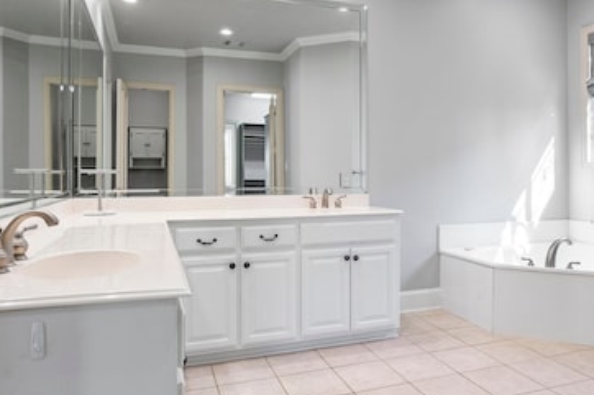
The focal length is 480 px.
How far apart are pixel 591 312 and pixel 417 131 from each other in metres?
1.69

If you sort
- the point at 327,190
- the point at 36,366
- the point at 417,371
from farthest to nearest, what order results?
the point at 327,190
the point at 417,371
the point at 36,366

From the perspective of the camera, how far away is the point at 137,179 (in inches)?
119

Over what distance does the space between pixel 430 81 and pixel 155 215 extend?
88.7 inches

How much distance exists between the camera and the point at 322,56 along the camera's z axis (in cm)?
337

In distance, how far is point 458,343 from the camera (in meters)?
3.00

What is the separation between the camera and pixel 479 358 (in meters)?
2.76

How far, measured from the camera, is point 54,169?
2.38 meters

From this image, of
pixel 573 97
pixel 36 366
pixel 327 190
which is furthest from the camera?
pixel 573 97

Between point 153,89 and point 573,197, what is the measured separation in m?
3.55

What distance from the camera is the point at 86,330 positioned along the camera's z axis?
44.7 inches

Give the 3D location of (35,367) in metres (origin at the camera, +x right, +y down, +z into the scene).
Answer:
(-0.56, 0.37, 1.11)

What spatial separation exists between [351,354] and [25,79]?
7.16ft

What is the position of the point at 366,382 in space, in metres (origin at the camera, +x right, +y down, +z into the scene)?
(0.37, 0.95, 2.50)

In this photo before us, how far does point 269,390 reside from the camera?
244 centimetres

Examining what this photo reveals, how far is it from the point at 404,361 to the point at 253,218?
1186 mm

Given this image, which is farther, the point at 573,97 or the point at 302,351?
the point at 573,97

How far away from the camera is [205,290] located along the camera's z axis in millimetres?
2731

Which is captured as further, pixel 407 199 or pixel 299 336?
pixel 407 199

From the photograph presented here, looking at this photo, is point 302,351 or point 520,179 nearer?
point 302,351

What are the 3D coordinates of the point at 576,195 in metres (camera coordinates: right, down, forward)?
(2.46, -0.02, 4.05)

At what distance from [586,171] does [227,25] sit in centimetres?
317

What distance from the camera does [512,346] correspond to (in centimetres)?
292
